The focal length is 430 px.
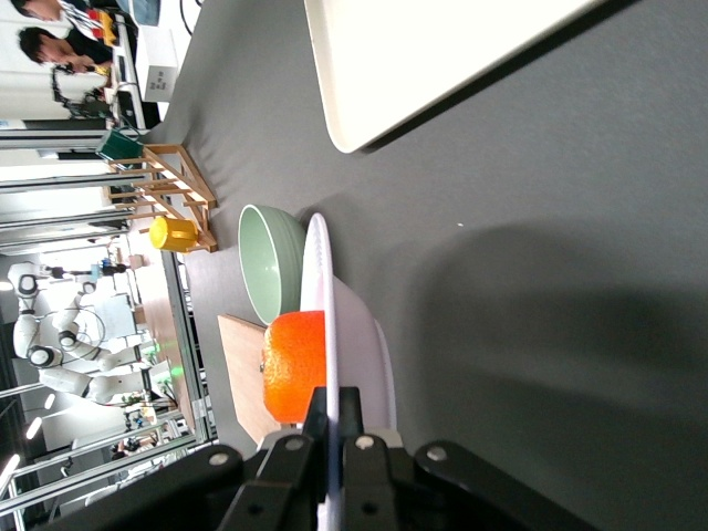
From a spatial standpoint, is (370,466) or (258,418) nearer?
(370,466)

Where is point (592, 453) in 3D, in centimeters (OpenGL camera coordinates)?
(12.0, -9.6, -21.8)

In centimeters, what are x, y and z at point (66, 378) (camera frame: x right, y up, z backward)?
(-145.3, -56.0, -212.0)

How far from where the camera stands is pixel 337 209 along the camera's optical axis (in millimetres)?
408

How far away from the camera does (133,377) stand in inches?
89.24

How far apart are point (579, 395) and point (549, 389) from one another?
0.70 inches

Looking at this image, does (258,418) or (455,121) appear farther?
(258,418)

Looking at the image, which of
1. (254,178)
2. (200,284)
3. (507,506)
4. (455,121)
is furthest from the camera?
(200,284)

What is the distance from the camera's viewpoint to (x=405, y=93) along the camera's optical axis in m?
0.288

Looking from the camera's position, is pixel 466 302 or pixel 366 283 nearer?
pixel 466 302

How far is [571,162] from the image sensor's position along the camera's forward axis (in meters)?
0.203

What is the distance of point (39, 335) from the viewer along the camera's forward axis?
218.5 cm

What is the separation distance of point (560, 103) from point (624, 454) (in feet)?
0.561

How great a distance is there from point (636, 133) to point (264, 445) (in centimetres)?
18.6

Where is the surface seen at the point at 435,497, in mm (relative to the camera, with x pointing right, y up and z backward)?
(19, -58, -106)

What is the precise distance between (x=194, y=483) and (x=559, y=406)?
0.197 metres

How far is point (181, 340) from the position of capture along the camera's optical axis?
179.1 cm

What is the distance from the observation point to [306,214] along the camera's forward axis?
46.9cm

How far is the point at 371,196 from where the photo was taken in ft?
1.164

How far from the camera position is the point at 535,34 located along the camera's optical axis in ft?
0.649

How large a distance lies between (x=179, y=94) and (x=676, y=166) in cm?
97.8

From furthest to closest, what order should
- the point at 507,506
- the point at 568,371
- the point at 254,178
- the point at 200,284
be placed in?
the point at 200,284 → the point at 254,178 → the point at 568,371 → the point at 507,506

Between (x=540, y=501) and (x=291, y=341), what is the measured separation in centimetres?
12.9
